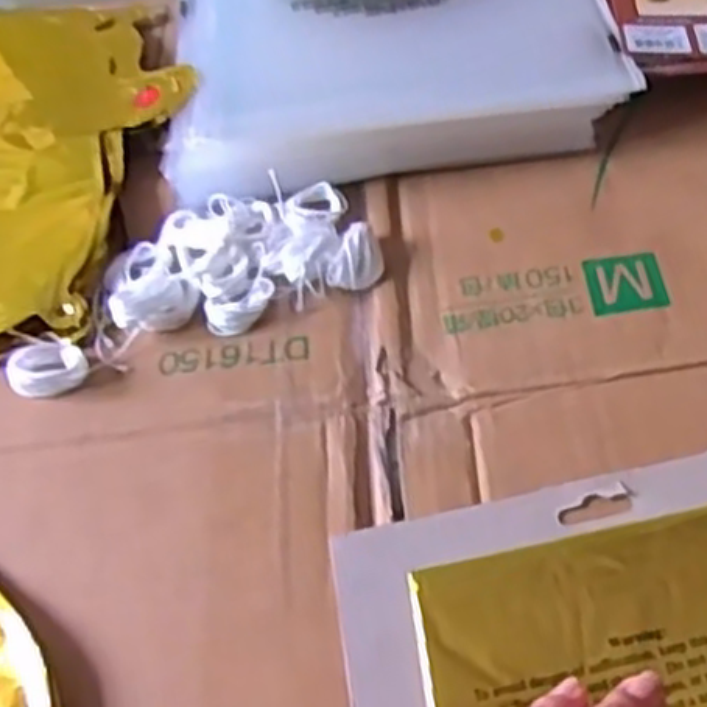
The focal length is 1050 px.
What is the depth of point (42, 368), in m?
0.431
